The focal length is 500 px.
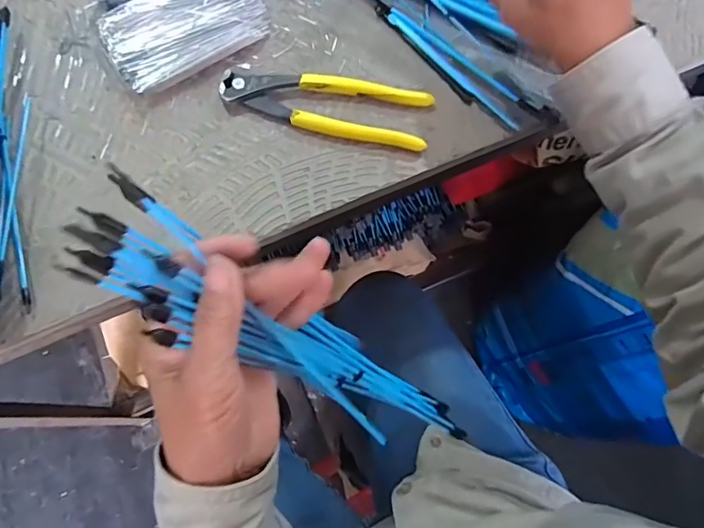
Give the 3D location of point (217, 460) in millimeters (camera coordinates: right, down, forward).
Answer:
(-62, 90, 226)

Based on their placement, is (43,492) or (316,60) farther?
(43,492)

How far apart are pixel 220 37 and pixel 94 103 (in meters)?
0.12

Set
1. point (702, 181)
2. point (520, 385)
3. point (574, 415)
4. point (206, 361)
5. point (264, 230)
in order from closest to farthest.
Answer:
point (206, 361), point (702, 181), point (264, 230), point (574, 415), point (520, 385)

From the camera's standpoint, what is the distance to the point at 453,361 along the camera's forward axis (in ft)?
1.82

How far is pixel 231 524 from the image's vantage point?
0.23 meters

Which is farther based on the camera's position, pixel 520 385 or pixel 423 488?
pixel 520 385

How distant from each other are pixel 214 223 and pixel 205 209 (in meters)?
0.01

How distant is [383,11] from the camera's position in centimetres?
42.9

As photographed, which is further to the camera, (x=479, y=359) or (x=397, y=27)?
(x=479, y=359)

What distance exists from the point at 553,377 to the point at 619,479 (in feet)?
0.76

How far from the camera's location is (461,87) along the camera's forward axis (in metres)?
0.41

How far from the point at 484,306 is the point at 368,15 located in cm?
72.8

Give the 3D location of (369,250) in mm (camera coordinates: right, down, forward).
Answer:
(29, -25, 913)

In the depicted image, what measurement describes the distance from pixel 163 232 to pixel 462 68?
272 mm

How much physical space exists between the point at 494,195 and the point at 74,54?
750 millimetres

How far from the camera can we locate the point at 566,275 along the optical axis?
72.8cm

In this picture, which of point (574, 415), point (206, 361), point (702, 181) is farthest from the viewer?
point (574, 415)

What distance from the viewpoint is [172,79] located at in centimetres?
40.4

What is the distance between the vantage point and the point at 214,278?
0.23m

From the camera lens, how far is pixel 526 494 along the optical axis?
464mm

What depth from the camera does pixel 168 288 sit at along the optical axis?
22.4 centimetres

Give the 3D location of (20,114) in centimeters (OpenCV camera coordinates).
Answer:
(-26.9, -12.2, 38.8)
